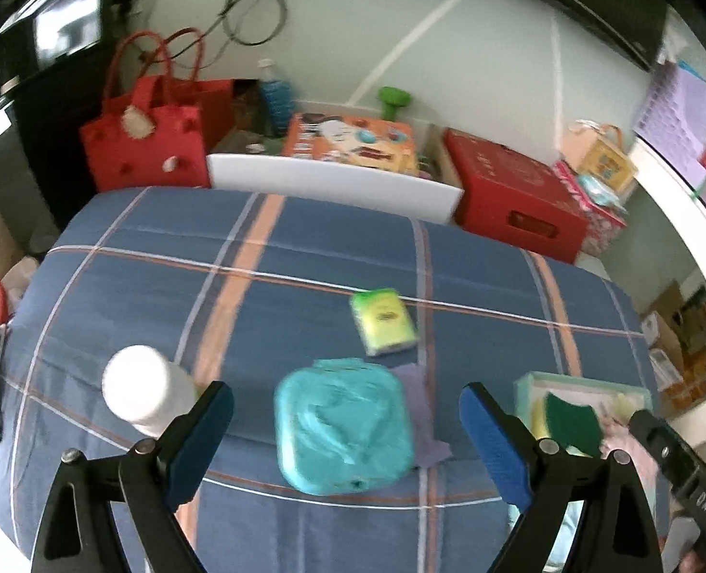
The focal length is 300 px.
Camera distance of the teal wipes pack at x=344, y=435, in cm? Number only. 15.5
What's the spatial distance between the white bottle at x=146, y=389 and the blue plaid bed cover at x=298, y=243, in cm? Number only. 25.2
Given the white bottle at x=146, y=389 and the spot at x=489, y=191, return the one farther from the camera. spot at x=489, y=191
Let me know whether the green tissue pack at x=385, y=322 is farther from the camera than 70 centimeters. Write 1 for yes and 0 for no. 0
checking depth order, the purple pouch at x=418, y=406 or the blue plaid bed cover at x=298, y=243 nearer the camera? purple pouch
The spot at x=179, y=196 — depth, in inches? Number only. 15.0
